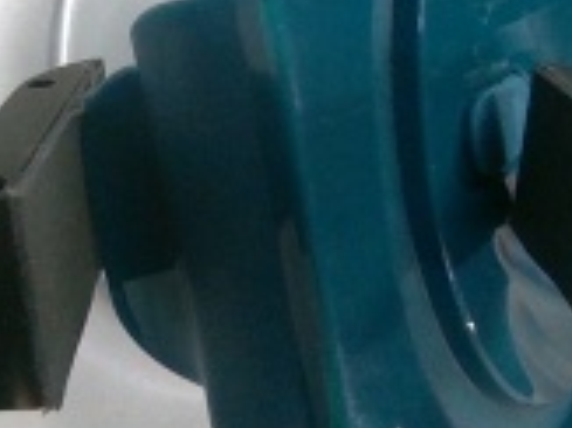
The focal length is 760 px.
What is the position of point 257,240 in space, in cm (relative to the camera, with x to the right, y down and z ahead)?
(-0.3, 0.3, 8.1)

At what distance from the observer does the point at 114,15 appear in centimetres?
15.3

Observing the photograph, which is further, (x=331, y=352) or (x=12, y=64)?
(x=12, y=64)

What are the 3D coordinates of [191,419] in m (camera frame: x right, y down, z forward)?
(-0.020, 0.042, 0.161)

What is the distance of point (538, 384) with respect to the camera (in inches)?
4.63

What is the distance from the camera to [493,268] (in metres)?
0.109

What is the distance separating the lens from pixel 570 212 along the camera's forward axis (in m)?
0.092

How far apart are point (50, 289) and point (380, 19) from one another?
4.8cm

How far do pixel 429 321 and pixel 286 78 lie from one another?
0.130 feet

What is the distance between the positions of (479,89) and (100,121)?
53 mm

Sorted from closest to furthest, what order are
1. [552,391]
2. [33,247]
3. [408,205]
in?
[33,247] < [408,205] < [552,391]

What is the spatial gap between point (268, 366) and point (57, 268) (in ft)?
0.082

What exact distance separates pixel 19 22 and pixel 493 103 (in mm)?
89

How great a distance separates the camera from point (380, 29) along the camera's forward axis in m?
0.088

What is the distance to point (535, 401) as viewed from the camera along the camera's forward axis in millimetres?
115

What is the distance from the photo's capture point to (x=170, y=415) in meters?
0.157

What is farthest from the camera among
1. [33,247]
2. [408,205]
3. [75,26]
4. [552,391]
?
[75,26]

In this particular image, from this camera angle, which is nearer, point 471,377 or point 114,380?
point 471,377

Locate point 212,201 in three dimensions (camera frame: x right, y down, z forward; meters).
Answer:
(-0.008, -0.001, 0.082)

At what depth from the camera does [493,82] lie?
0.111m

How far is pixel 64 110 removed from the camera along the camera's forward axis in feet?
0.293

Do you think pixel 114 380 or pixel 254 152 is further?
pixel 114 380

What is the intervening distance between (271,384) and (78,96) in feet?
0.138
